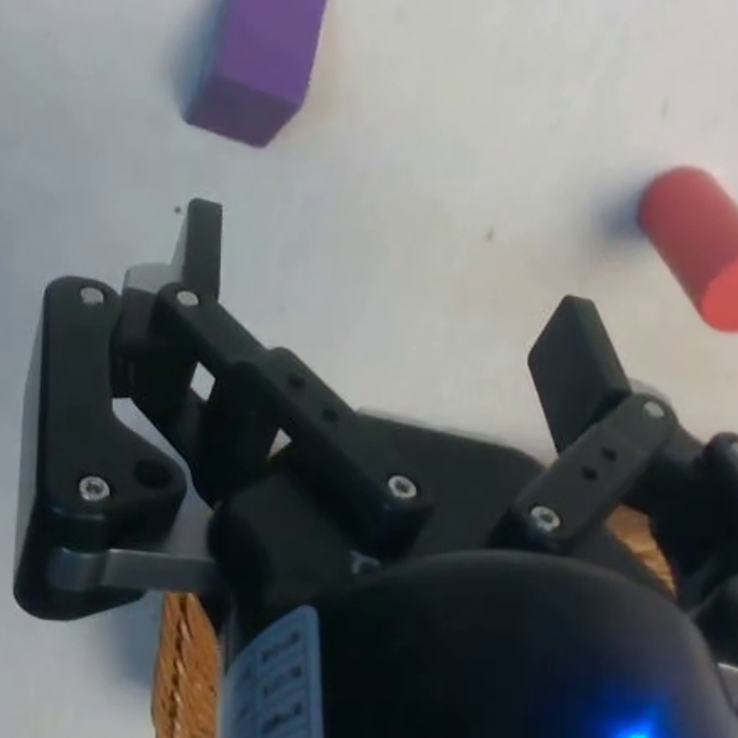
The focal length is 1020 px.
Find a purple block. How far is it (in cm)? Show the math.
Pixel: (255, 80)
Edges: (212, 48), (308, 79)
Span in pixels = sqrt((308 - 212)^2 + (79 - 48)^2) = 101 px
Real span ≈ 3.1 cm
Depth = focal length * real span / span in pixels = 1020 * 3.1 / 101 = 31.3 cm
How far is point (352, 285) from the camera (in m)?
0.393
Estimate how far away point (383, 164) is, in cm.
36.2
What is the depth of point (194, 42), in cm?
33.3
